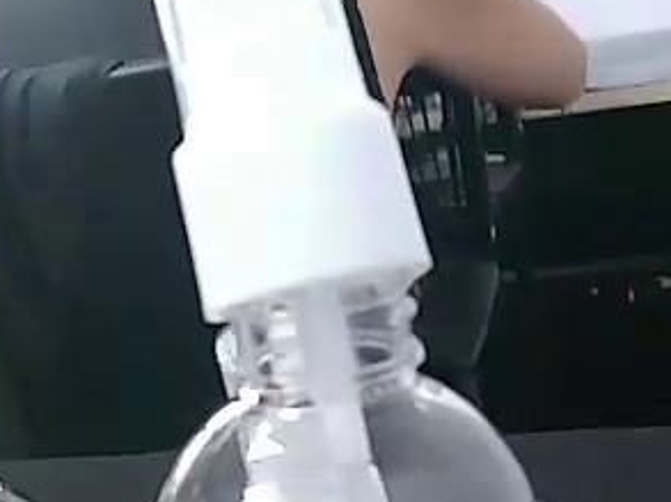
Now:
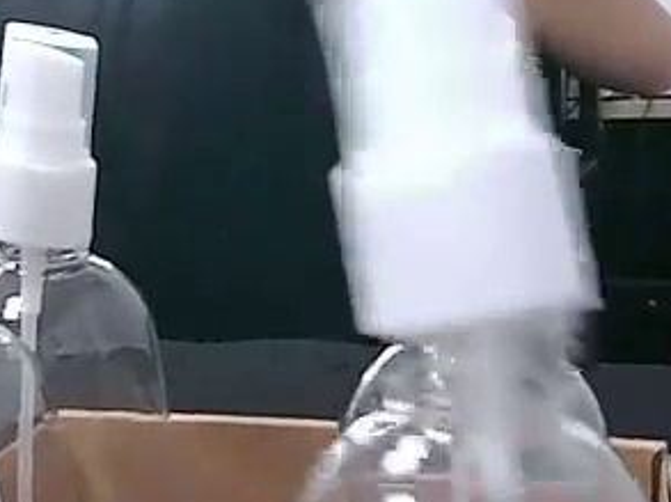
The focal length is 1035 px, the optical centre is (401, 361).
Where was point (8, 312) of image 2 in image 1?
out of view
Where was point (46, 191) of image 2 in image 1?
out of view
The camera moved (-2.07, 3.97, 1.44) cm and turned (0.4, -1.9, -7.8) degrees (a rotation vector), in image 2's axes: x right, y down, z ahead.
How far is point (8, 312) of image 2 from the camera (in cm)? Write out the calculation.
In image 1: out of view, so can't triangulate
Depth ~ 20.9 cm
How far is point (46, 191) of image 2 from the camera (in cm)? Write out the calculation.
In image 1: out of view, so can't triangulate
Depth ~ 20.1 cm
